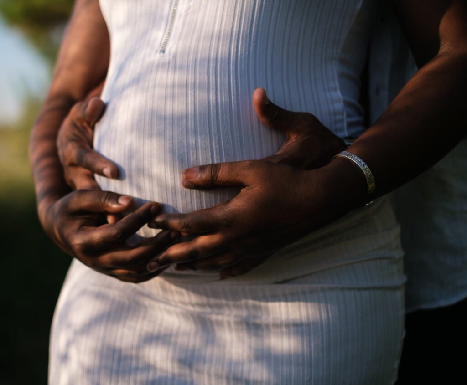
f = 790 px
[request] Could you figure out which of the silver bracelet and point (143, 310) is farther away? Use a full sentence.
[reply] Comparing the silver bracelet with point (143, 310), the object at greater depth is point (143, 310).
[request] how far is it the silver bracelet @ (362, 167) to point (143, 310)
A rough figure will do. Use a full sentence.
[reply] Going straight from the silver bracelet @ (362, 167) to point (143, 310) covers 12 in.
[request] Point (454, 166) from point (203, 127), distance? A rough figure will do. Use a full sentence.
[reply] Point (454, 166) and point (203, 127) are 12 in apart.
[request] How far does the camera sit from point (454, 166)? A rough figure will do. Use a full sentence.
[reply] The camera depth at point (454, 166) is 35 in.
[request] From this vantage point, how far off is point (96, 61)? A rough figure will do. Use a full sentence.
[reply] Measured from the camera, point (96, 61) is 39 in away.
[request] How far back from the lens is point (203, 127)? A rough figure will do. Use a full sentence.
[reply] The depth of point (203, 127) is 31 in.
